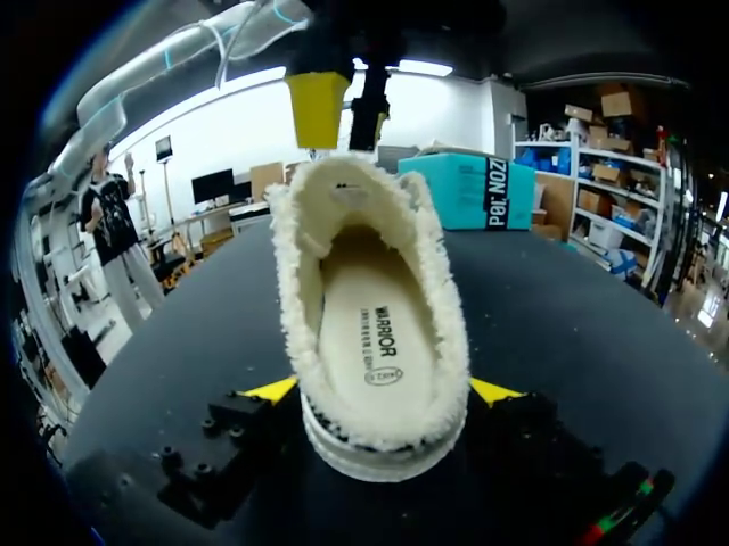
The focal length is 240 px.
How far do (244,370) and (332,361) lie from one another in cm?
7.7

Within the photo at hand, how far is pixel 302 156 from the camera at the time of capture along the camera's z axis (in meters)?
2.765

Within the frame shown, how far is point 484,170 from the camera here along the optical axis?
37.1 centimetres

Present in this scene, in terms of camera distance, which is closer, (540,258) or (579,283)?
(579,283)

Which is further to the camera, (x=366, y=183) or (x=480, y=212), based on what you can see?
(x=480, y=212)

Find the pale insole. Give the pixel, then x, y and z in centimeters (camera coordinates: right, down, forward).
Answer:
(376, 337), at (-0.2, 2.5, 12.3)

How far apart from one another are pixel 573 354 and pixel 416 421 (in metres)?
0.147

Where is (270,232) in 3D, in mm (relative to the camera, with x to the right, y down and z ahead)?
(-251, -132, 496)

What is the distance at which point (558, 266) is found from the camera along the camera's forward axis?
27.3 centimetres

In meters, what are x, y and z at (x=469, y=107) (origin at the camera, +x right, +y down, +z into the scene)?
(1.472, -2.992, 2.851)

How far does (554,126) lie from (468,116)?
1419mm

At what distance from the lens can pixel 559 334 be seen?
0.149 meters

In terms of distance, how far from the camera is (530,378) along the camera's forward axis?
0.118 m

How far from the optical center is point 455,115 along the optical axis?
2892 millimetres

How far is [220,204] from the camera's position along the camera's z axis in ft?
8.355

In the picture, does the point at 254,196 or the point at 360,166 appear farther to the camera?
the point at 254,196

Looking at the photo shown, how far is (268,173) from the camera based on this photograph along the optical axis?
1563 mm

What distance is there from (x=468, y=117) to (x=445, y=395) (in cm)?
427.7
